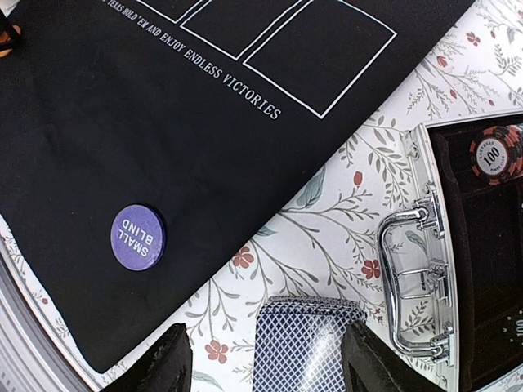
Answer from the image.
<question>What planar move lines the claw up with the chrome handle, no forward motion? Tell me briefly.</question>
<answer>Needs 3.6 inches to the right and 0.5 inches up to point at the chrome handle.</answer>
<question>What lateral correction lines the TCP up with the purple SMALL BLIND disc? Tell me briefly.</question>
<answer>From here, 3.5 inches to the left.</answer>
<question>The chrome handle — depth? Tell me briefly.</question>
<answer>Roughly 5.9 inches.</answer>
